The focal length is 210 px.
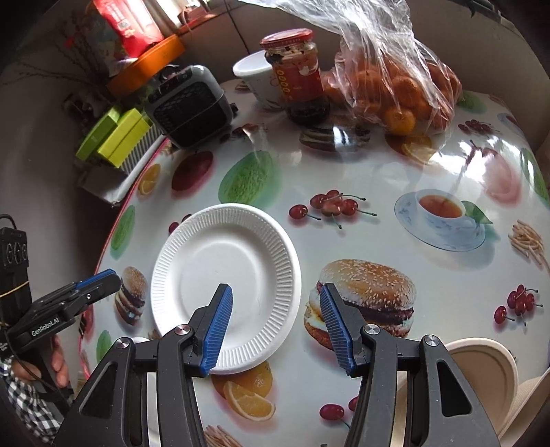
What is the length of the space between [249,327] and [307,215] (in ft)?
0.402

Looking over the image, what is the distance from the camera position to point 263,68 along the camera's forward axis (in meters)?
0.229

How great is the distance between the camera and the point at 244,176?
0.263m

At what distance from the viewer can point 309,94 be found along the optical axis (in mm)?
224

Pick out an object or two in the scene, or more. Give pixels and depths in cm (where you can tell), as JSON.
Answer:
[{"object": "beige bowl", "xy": [481, 368]}, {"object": "red-lidded jar", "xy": [295, 68], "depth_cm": 19.1}, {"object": "white paper plate", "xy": [229, 258], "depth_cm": 21.4}, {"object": "fruit-printed tablecloth", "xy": [378, 240], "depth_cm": 17.7}]

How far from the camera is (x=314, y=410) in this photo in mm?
133

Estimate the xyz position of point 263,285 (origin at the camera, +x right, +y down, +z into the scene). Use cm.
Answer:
(-1.0, 4.8, 19.5)

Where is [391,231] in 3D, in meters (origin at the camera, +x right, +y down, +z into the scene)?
(0.108, -0.002, 0.176)

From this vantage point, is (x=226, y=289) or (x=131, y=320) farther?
(x=131, y=320)

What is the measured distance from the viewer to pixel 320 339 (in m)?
0.159

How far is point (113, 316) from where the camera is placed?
0.253 meters

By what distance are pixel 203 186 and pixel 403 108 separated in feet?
0.931

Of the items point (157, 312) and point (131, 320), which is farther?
point (131, 320)

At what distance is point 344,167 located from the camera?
0.220m

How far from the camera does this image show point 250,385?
15.9 centimetres

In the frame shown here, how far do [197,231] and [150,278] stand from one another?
0.105 metres

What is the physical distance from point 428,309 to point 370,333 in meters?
0.118

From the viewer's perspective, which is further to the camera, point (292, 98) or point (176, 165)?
point (176, 165)
